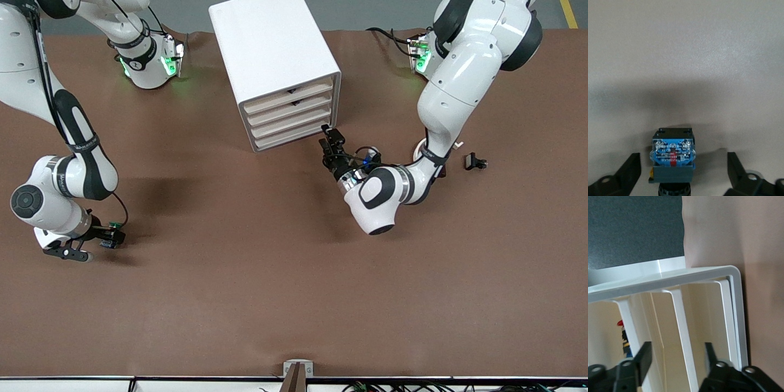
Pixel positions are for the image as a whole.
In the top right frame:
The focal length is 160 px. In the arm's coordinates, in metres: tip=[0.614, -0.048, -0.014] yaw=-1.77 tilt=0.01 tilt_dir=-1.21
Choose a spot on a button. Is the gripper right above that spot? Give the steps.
Button: pixel (673, 157)
Where the gripper would land: (683, 156)
Gap right in the image ≈ -0.007 m
Gap up in the image ≈ 0.016 m
Image right, in the arm's axes = (cos(yaw), sin(yaw)) = (cos(-1.77), sin(-1.77)) = (-0.198, -0.980)
Image up, in the arm's axes = (-sin(yaw), cos(yaw)) = (0.980, -0.198)
Move = gap right × image right + gap up × image up = -0.007 × (-0.198, -0.980) + 0.016 × (0.980, -0.198) = (0.017, 0.004) m
Goal = tip + move = (0.614, -0.048) + (0.017, 0.004) = (0.631, -0.044) m
Length of the move = √(0.017² + 0.004²) = 0.017 m
Lined up (within 0.02 m)? 0.017 < 0.02, so yes
